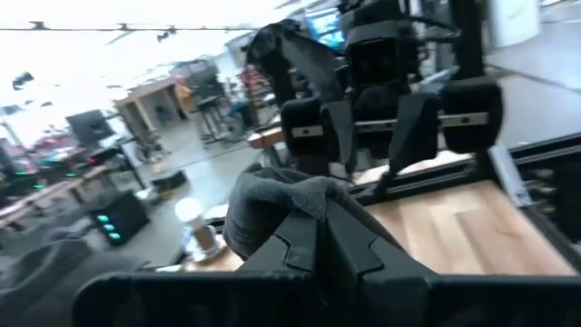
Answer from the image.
Looking at the spot at <417, 128> and the spot at <166, 228>, the camera sits closer to the spot at <417, 128>.
The camera is separated from the spot at <252, 192> by 4.1 in.
The estimated distance from the spot at <252, 192> to the spot at <417, 128> is 7.2 in.
The Euclidean distance from the spot at <408, 139> to the spot at <188, 50> measures 222.1 in.
Straight-line distance, the spot at <166, 228> to the spot at <514, 193>: 136.3 in.
Of the spot at <270, 296> and the spot at <408, 139>, the more distant from the viewpoint is the spot at <408, 139>.
Seen from the camera, of the spot at <188, 50> and the spot at <514, 193> the further one is the spot at <188, 50>.
